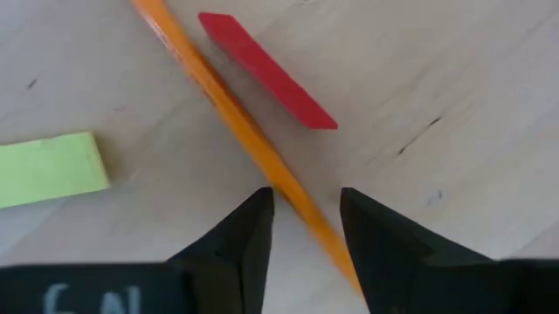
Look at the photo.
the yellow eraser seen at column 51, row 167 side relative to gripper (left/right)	left
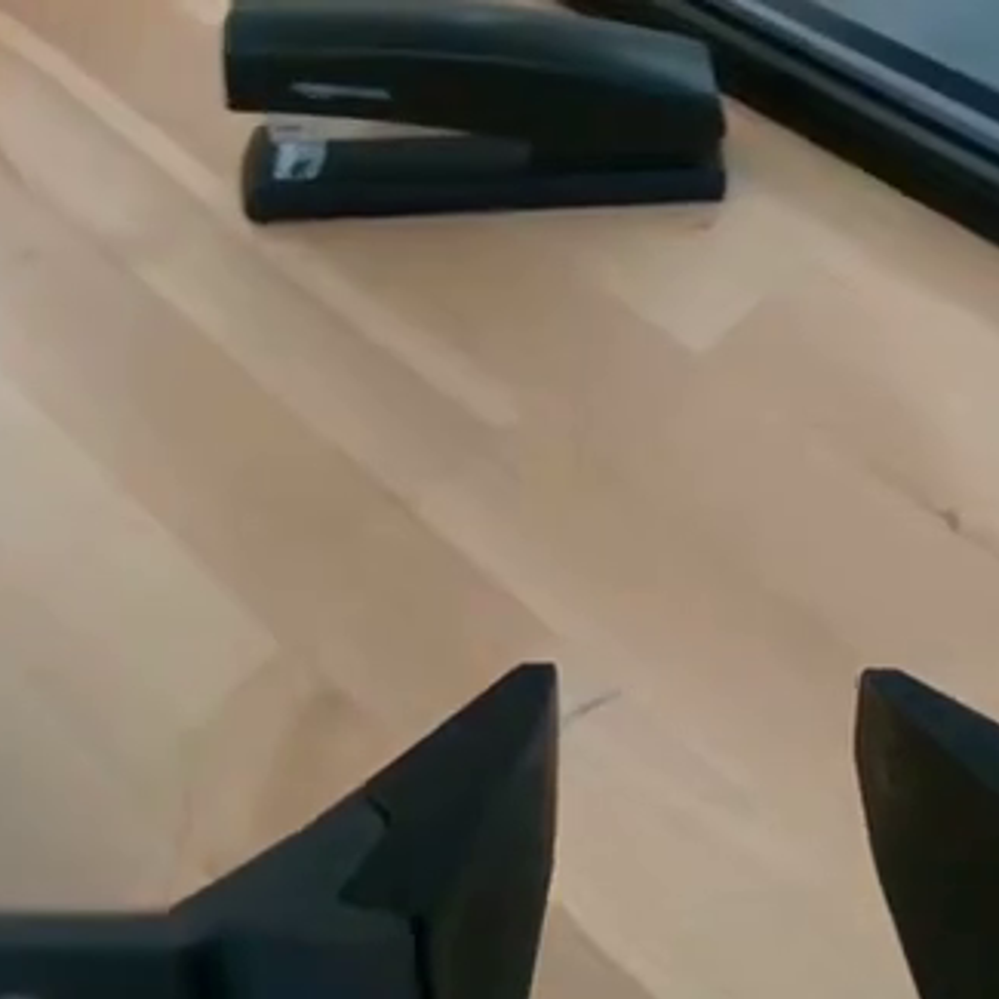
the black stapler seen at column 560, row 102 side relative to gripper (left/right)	left
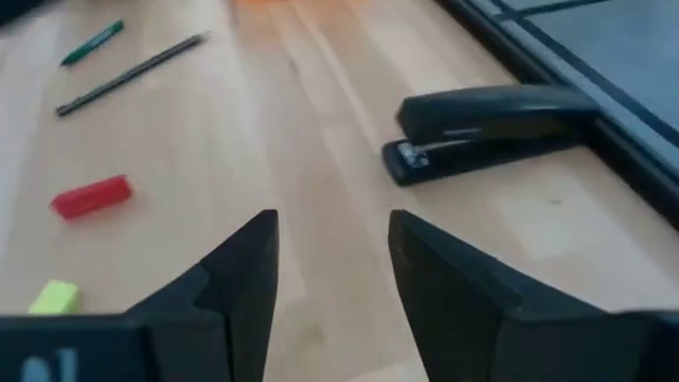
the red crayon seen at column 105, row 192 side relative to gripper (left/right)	left
